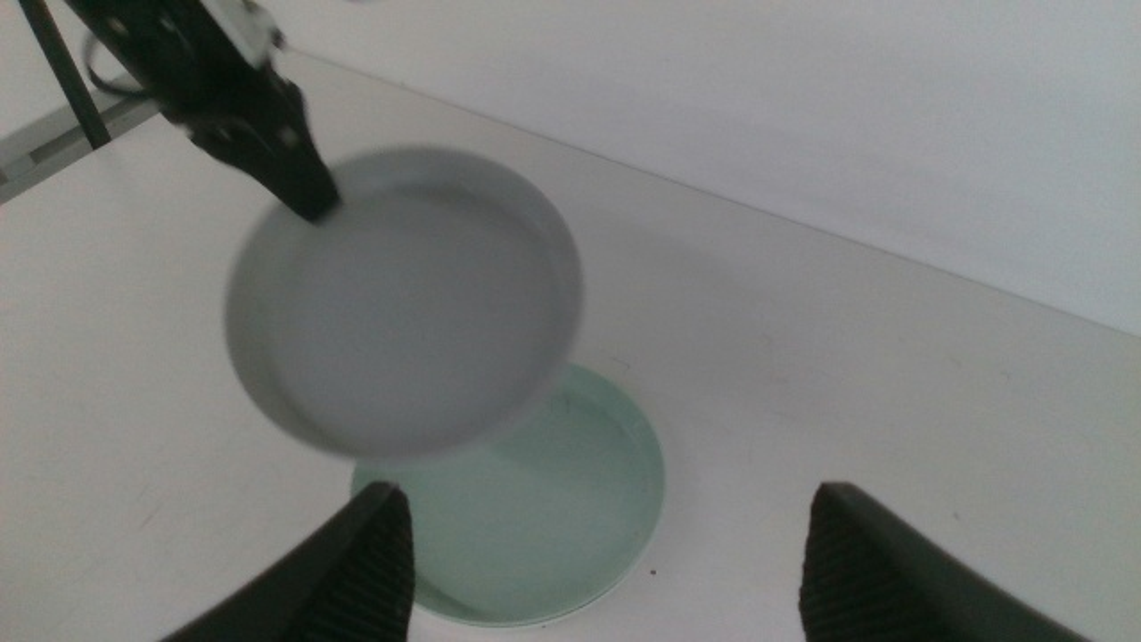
Question: Which is closest to the camera between the metal rail @ column 72, row 134 and the held bowl @ column 410, row 304? Tell me briefly.
Answer: Looks like the held bowl.

Question: Give me the width of the held bowl @ column 410, row 304, please. Measure in centimeters. Roughly is fine. Tell me briefly.
Answer: About 19 centimeters across.

Question: Quick check: how far is the green bowl @ column 571, row 518 from the metal rail @ column 72, row 134, in centimeters? Roughly is fine. Tell me briefly.
Answer: Around 67 centimeters, point to point.

Question: From where this photo was taken, how far away is the green bowl @ column 571, row 518, in centimeters? Roughly is fine. Tell me briefly.
Answer: About 48 centimeters from the camera.

